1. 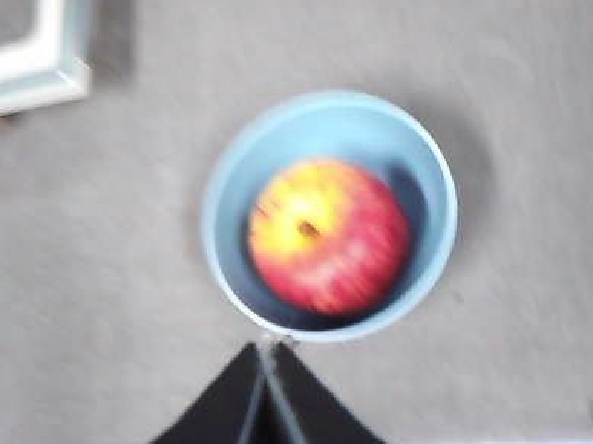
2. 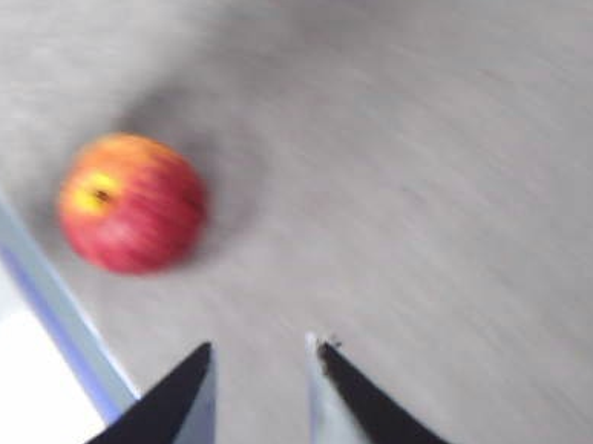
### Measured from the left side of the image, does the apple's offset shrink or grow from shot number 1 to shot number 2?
shrink

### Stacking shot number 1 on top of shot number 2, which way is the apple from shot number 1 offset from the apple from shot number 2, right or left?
right

